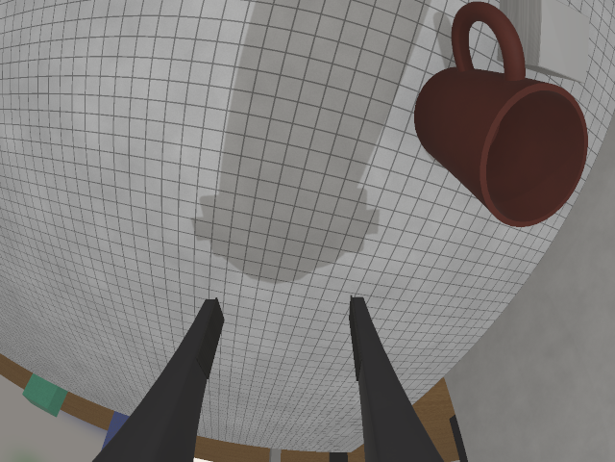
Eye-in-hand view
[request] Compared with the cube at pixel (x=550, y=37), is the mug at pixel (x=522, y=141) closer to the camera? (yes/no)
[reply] No.
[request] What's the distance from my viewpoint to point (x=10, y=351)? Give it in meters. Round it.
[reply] Approx. 0.39m.
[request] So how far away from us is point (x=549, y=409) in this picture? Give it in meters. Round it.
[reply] Approx. 0.38m.
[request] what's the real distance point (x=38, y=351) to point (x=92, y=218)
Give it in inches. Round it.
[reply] Approx. 17in.
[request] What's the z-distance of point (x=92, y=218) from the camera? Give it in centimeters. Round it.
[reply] Approx. 21cm.
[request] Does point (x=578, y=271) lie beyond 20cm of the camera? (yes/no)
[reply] Yes.
